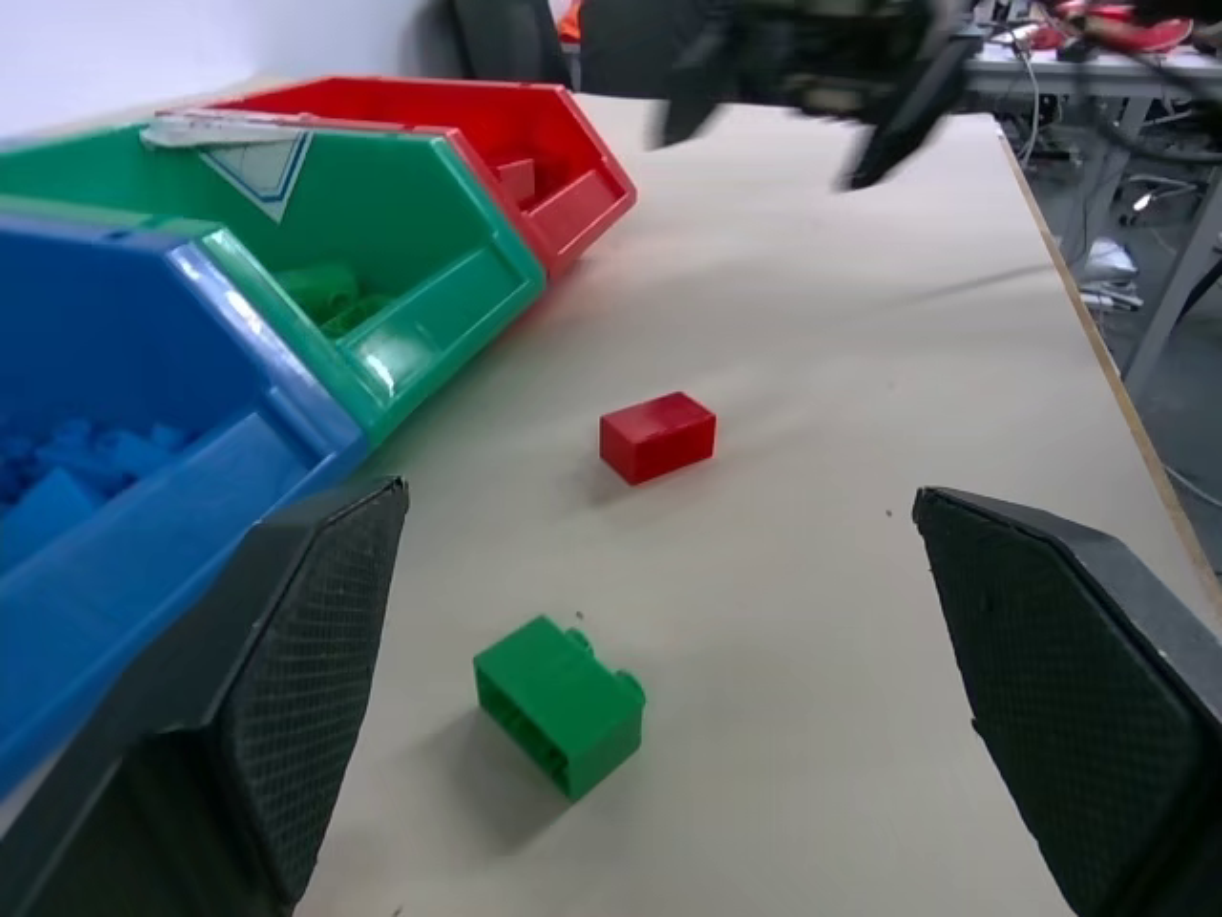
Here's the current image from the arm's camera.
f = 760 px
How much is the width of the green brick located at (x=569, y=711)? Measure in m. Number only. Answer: 0.022
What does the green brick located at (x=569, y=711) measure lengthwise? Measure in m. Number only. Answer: 0.034
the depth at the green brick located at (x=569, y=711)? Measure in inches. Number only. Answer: 5.7
